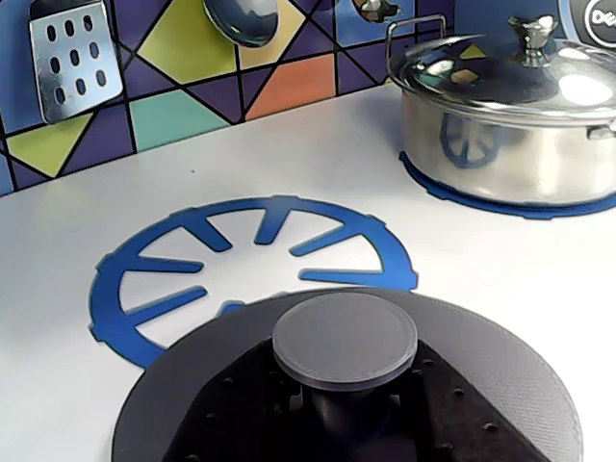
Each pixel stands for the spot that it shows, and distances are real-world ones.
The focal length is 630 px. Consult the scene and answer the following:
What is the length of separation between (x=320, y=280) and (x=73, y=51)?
13.9 cm

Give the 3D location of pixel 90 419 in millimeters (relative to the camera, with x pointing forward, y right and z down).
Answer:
(133, -52, 42)

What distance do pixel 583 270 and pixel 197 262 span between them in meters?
0.11

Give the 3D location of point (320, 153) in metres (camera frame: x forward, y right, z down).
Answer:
(0.265, -0.004, -0.031)

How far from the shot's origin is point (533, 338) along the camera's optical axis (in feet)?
0.50

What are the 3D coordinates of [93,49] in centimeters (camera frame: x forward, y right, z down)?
(24.2, -9.3, -7.0)

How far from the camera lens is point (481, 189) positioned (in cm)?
21.2

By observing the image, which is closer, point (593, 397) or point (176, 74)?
point (593, 397)

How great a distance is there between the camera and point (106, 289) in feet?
0.59

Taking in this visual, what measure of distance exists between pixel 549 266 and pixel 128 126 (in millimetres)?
183

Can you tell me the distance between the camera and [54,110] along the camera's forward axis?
0.782ft

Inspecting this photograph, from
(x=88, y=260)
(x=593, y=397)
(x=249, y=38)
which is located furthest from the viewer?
(x=249, y=38)

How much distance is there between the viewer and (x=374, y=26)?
1.070 feet

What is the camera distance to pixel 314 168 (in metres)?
0.25

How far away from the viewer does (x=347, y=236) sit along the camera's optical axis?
0.658 ft

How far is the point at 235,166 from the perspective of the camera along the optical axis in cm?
25.5

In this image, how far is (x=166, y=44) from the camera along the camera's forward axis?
0.871 feet

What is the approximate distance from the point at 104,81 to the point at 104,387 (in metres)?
0.15

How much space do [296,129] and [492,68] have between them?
0.343ft

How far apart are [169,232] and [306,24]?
0.14 meters

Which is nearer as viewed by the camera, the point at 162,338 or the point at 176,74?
the point at 162,338

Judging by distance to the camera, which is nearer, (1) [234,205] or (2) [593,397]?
(2) [593,397]

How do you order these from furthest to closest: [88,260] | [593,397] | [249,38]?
[249,38], [88,260], [593,397]
